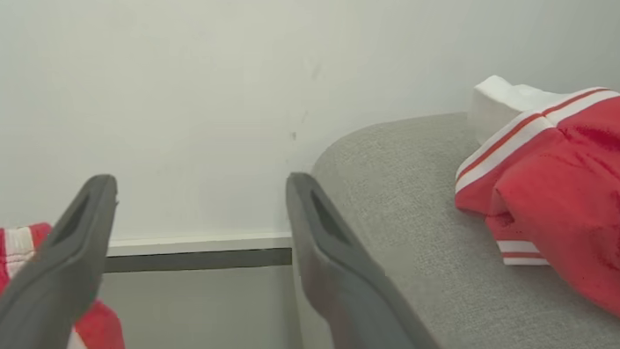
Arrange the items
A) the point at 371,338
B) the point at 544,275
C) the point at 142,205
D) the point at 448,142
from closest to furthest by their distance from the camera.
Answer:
the point at 371,338
the point at 544,275
the point at 448,142
the point at 142,205

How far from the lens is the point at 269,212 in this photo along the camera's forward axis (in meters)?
0.68

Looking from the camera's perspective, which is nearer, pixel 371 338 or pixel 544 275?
pixel 371 338

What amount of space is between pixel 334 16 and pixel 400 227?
1.036 feet

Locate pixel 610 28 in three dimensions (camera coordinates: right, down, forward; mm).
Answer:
(363, -179, 597)

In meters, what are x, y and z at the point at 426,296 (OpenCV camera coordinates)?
(0.071, 0.076, 0.287)

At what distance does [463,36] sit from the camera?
581 mm

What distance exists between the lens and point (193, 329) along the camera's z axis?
2.072 feet

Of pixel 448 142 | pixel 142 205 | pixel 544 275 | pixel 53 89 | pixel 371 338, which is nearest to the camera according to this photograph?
pixel 371 338

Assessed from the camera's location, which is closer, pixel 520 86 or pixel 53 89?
pixel 520 86

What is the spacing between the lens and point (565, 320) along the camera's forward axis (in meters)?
0.25

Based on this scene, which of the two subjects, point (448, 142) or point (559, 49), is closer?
point (448, 142)

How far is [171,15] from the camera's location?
51.5 cm

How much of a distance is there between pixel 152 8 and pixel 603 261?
1.637 ft

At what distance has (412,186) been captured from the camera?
0.37m

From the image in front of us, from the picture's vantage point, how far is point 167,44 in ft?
1.75

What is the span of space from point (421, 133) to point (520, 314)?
0.706ft

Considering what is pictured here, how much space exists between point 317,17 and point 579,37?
0.33 metres

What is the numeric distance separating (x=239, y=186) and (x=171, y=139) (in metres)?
0.13

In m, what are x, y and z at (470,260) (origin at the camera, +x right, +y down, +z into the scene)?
(0.099, 0.054, 0.296)

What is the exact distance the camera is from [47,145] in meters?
0.58

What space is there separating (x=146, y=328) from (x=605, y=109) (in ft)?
2.02

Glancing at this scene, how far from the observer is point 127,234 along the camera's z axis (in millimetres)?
681
